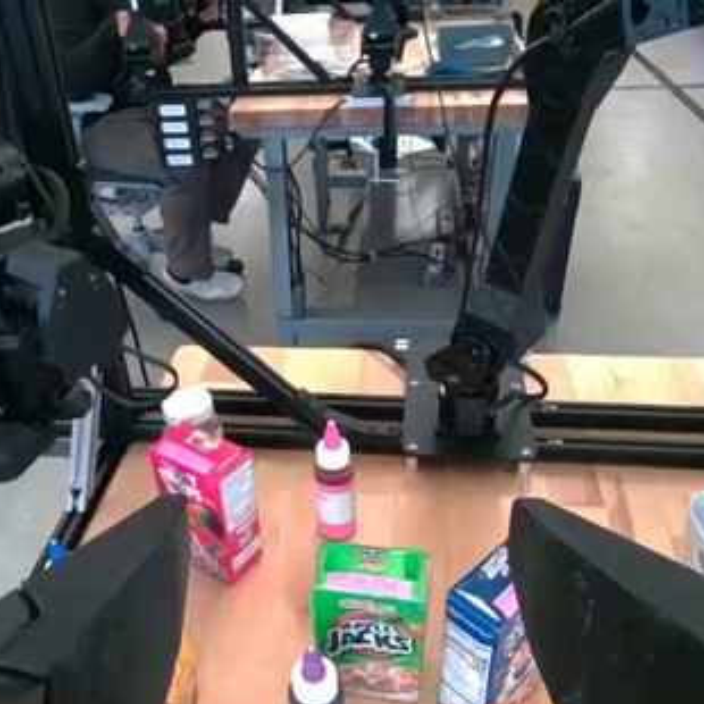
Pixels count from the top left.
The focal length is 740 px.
(1) How far does the camera sit from the small pink bottle? A rough figure will do.
Solution: 606 mm
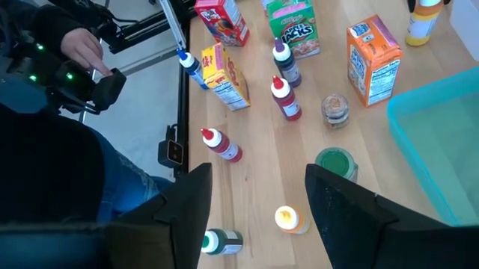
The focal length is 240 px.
(2) How far does the camera sit from the box at column 223, row 78? A rough figure will do.
Solution: 408 mm
